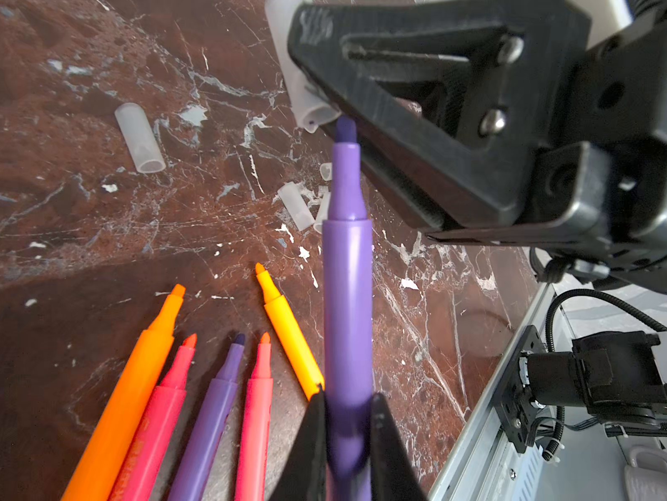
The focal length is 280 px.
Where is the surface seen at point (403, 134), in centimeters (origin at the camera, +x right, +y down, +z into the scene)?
(2.0, -3.1, 7.8)

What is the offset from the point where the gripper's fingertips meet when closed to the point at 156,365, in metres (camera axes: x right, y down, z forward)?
(-0.095, 0.004, 0.052)

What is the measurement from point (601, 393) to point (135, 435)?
42.5cm

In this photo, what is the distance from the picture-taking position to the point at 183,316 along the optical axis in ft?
0.557

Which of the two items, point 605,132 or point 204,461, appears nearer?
point 605,132

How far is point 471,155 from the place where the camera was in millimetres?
76

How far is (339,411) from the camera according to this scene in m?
0.077

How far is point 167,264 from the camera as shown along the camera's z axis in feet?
0.566

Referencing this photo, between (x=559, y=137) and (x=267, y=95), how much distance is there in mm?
243

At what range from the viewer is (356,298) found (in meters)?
0.073

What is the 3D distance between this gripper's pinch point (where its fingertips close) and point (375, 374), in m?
0.156

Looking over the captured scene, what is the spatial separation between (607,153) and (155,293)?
200 mm

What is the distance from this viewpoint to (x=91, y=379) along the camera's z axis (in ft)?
0.461

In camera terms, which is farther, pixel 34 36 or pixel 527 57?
pixel 34 36

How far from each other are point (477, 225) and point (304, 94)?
65 mm

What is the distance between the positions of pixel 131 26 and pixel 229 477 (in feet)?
0.917

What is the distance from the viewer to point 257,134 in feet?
0.788

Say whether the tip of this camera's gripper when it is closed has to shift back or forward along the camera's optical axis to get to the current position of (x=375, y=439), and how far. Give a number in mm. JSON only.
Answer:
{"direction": "back", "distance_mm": 30}

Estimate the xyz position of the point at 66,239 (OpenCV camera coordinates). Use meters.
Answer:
(-0.134, -0.005, 0.149)

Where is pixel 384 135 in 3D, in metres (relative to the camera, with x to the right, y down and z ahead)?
(0.015, -0.031, 0.080)

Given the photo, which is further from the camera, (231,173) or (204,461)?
(231,173)

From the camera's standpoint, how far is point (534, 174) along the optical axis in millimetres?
75

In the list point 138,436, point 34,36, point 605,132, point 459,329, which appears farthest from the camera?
point 459,329

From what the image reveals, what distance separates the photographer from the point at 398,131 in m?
0.078

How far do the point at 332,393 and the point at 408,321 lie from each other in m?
0.224

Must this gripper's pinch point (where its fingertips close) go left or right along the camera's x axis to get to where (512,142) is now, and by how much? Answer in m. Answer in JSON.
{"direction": "right", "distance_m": 0.044}

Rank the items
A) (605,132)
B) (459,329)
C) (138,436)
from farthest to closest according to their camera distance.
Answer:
1. (459,329)
2. (138,436)
3. (605,132)
